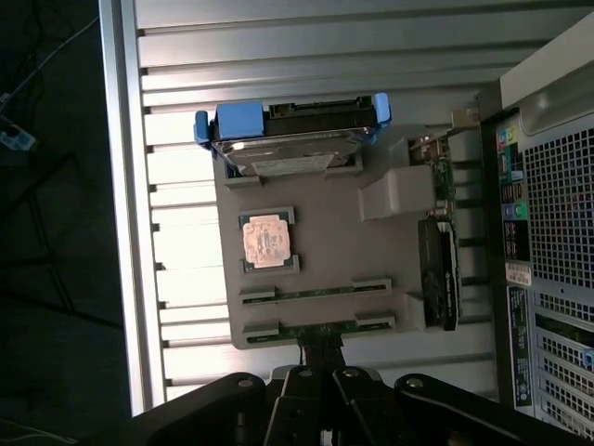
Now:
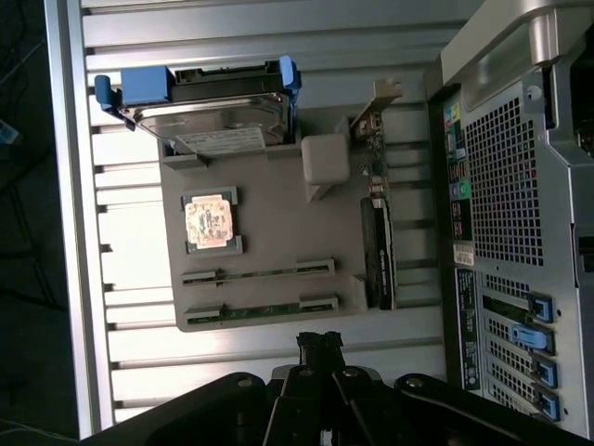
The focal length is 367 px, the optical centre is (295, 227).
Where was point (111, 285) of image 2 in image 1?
[165, 303]
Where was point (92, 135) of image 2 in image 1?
[147, 154]
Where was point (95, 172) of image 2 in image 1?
[149, 191]
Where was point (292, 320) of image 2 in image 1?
[348, 337]
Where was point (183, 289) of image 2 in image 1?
[241, 308]
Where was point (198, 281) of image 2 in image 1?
[257, 300]
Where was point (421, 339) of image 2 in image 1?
[472, 355]
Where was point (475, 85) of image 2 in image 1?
[535, 110]
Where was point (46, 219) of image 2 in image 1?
[63, 226]
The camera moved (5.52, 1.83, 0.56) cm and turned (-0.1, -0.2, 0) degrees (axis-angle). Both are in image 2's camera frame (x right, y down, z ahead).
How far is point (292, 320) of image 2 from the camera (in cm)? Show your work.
Match in image 1: (348, 337)
Lens distortion: small
Without the rotation = (348, 337) rotated by (0.1, 0.2, 0) degrees = (349, 336)
Shift in x = 349 - 292 = 57 px
Pixels from centre = 349 - 295 = 54 px
Depth = (focal length · move right - pixels from centre · move ahead) / shift = (367 · 5.52 - 54 · 0.56) / 57 = (2025.84 - 30.24) / 57 = 1995.6 / 57 = 35.0 cm
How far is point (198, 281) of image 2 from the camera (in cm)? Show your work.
Match in image 1: (257, 300)
Lens distortion: small
Without the rotation = (257, 300) rotated by (0.1, 0.2, 0) degrees = (258, 299)
Shift in x = 258 - 198 = 60 px
Pixels from centre = 258 - 295 = -37 px
Depth = (focal length · move right - pixels from centre · move ahead) / shift = (367 · 5.52 - (-37) · 0.56) / 60 = (2025.84 - (-20.72)) / 60 = 2046.56 / 60 = 34.1 cm
